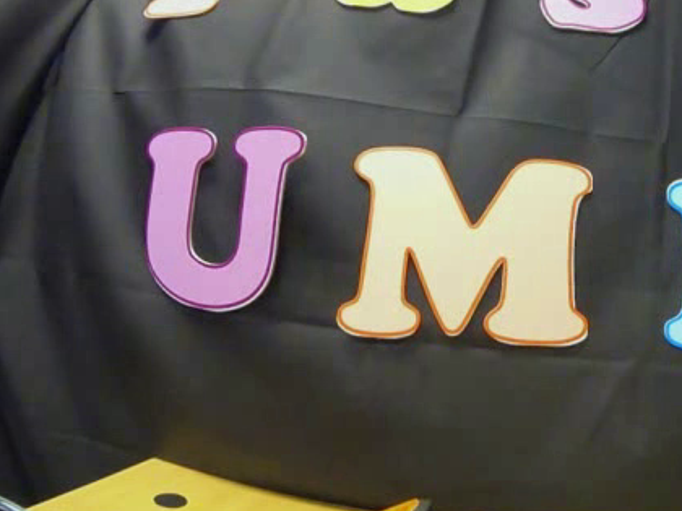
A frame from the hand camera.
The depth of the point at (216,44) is 870 mm.
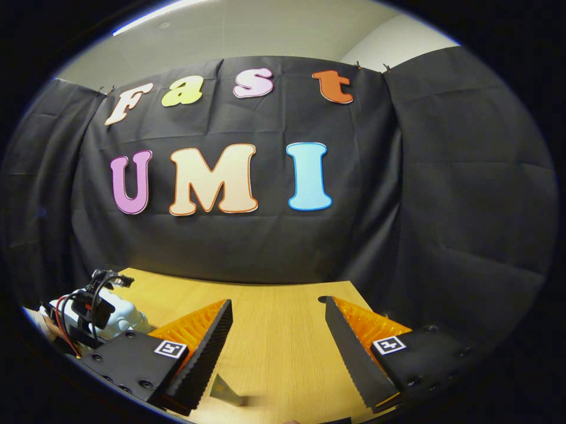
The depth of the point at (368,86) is 768 mm.
